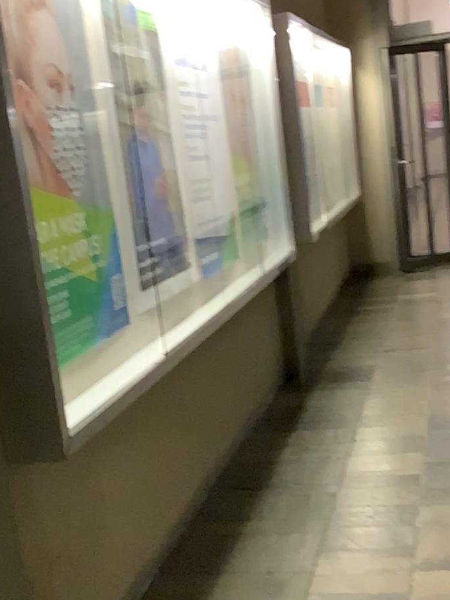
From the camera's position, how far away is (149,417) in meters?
3.60

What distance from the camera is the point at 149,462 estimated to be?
361cm

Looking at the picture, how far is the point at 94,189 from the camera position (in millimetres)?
3313

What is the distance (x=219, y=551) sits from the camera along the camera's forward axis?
12.5ft

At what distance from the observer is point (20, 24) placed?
2917 mm

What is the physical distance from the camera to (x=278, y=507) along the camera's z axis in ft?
13.8

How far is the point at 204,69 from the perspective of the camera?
455 cm

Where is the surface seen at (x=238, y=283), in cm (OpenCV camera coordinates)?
(6, -7, 466)

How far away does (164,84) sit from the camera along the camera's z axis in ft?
13.2

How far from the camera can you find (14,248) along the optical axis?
2.50 metres
